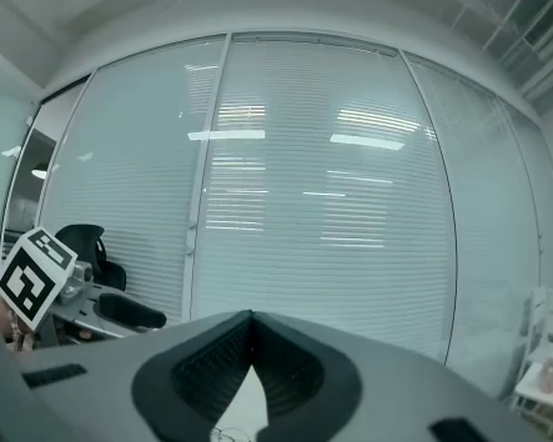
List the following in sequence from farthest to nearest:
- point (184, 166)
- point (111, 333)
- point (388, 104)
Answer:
point (388, 104) → point (184, 166) → point (111, 333)

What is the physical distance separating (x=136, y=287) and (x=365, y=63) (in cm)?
160.3

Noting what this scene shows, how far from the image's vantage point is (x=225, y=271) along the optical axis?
25.05 inches

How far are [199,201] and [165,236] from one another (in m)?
0.191

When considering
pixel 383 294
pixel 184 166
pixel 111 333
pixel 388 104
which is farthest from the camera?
pixel 388 104

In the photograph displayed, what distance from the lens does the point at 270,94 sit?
0.787 metres

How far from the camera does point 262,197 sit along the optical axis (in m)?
0.690

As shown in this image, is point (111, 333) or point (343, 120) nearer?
point (111, 333)

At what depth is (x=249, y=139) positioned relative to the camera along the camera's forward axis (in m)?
0.738

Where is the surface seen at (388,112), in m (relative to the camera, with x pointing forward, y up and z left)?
(0.774, 0.519, -0.549)

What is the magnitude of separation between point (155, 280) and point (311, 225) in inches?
24.53

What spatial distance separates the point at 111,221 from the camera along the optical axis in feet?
2.158

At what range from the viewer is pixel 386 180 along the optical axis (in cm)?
70.4

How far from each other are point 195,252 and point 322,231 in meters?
0.467

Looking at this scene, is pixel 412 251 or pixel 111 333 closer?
pixel 111 333

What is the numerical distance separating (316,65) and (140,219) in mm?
1145

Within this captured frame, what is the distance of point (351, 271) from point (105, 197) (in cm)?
109.4

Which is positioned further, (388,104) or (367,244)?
(388,104)

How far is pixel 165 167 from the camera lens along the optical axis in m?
0.709

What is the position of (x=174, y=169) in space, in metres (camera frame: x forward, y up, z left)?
(0.708, 0.218, 0.425)

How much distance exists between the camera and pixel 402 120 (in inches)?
30.16

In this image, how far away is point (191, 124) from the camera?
75.1 cm

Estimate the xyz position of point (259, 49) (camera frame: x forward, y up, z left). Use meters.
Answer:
(0.864, 0.994, 0.086)
